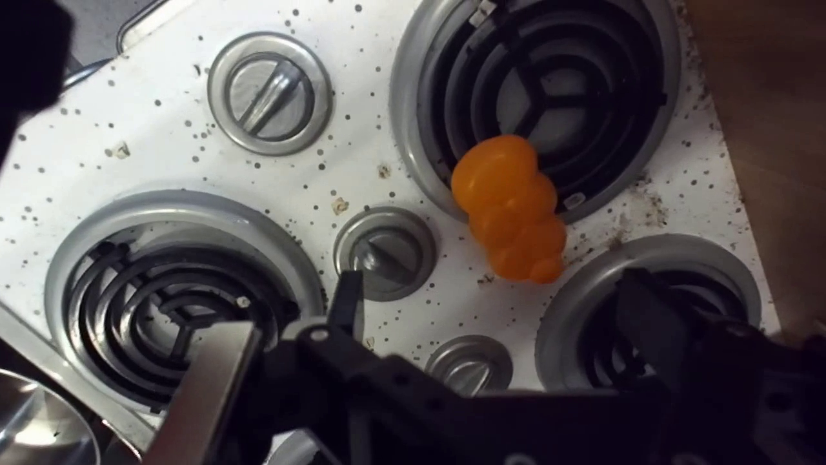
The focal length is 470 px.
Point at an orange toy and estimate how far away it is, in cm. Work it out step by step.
Position in the image: (510, 210)
Edges: (478, 143), (549, 282)
Size in pixels = sqrt((549 - 478)^2 + (282 - 143)^2) = 156 px
Physical size: about 7.5 cm
Depth = focal length * physical size / size in pixels = 470 * 7.5 / 156 = 22.6 cm
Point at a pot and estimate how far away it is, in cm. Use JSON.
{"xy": [39, 420], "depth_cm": 31.2}
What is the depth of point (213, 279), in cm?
24.4
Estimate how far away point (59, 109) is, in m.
0.222
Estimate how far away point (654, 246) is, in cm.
26.8
